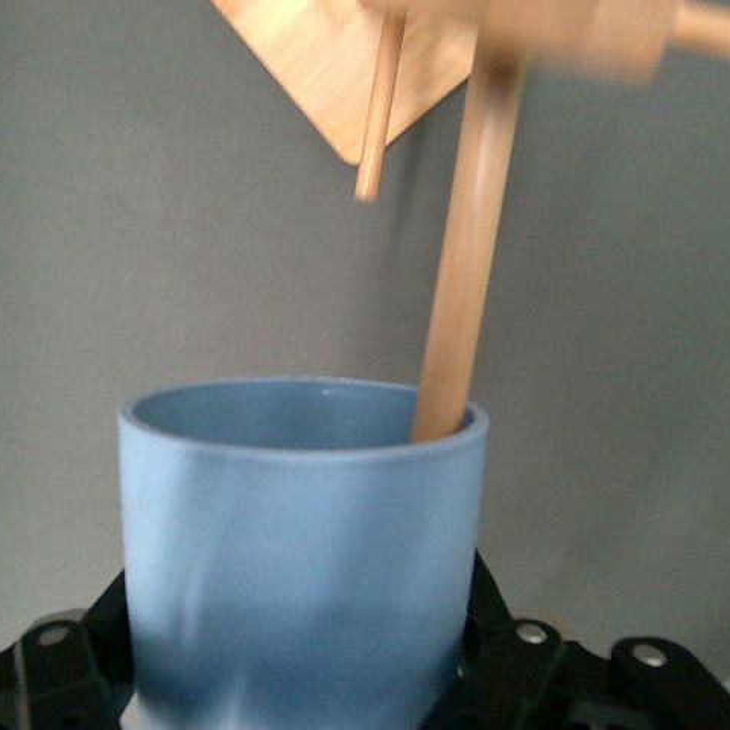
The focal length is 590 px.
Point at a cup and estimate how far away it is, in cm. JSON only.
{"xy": [301, 561], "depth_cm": 9.4}
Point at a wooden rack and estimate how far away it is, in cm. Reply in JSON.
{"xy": [453, 60], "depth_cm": 37.3}
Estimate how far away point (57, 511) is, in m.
0.603
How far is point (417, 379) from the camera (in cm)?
51.9
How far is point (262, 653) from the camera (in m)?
0.098
